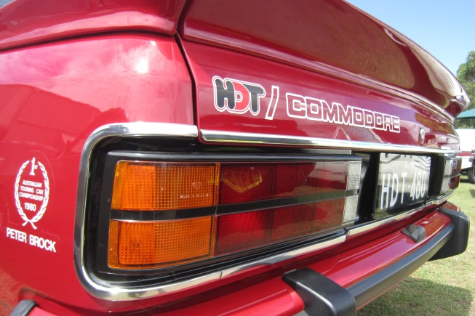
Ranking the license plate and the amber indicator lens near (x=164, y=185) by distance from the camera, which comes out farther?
the license plate
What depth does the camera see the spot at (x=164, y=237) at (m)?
0.768 m
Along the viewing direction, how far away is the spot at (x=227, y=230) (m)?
0.828 m
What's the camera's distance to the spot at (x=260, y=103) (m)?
0.850 m
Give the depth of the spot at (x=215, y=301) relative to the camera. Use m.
0.846 m
